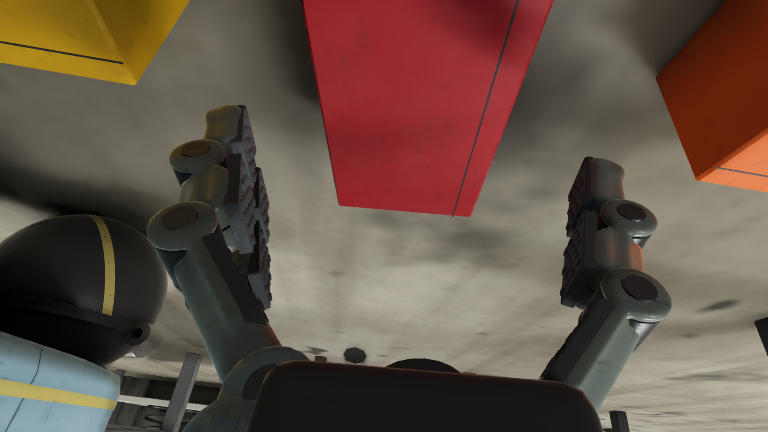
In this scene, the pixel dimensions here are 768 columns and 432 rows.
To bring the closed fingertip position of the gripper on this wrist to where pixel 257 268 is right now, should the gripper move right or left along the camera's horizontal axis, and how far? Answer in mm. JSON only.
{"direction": "left", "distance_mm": 48}

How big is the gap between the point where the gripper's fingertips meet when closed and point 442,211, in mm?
112

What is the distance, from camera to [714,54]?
194mm

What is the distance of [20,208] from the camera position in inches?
19.06

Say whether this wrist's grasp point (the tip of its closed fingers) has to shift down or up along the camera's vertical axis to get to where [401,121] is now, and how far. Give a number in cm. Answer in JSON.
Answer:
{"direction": "up", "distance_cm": 2.8}

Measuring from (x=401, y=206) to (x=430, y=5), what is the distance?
0.441ft

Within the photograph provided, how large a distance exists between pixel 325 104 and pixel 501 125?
0.084m

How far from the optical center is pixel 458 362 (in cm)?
102.8

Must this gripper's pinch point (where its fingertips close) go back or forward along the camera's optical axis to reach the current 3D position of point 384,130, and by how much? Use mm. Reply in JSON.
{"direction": "forward", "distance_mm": 48}

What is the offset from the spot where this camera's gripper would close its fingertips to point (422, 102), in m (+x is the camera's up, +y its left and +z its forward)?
(0.034, -0.006, 0.030)

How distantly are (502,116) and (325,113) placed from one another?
0.276 feet

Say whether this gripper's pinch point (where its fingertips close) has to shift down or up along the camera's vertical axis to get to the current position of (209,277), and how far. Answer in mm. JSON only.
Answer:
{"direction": "down", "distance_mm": 31}

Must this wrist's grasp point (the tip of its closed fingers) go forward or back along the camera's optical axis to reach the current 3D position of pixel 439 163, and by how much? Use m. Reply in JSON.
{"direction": "forward", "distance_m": 0.066}

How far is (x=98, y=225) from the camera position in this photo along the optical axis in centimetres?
42.7

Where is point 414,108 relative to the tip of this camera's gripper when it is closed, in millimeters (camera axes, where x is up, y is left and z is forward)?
(32, -3, 34)

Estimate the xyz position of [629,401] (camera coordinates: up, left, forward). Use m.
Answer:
(-0.632, -0.837, 1.297)

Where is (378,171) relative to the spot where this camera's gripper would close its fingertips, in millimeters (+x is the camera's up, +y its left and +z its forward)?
(7, 15, 77)

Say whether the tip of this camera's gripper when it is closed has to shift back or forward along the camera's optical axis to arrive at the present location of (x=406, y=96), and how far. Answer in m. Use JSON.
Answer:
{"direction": "forward", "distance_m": 0.028}

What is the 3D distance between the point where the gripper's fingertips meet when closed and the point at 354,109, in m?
0.056

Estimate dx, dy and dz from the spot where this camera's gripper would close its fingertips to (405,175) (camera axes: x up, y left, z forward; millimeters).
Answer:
(5, -1, 78)
